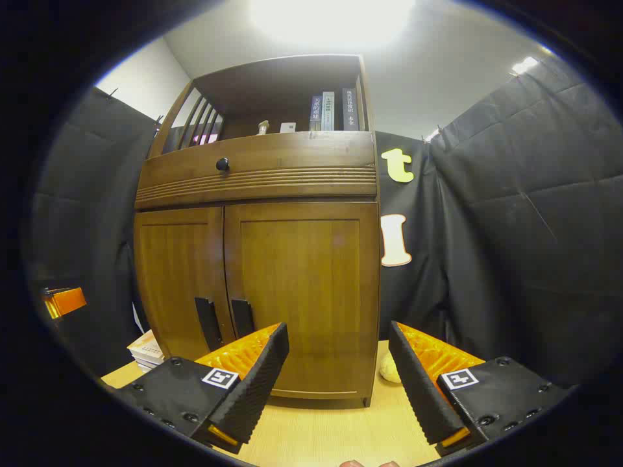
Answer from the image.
Determine whether the surface at (198, 212) is located at a distance greater than 30 inches from the camera.
No.
Determine whether the surface at (460, 361) is located at a distance greater than 2 inches from the camera.
Yes.
Determine whether the surface at (400, 281) is located at a distance greater than 90 inches from the camera.
No.
Determine whether the surface at (267, 303) is located at a distance greater than 10 inches from the camera.
Yes.
Determine whether the surface at (313, 185) is located at a distance greater than 5.5 inches from the camera.
Yes.
Determine whether the surface at (372, 179) is located at a distance greater than 20 inches from the camera.
No.
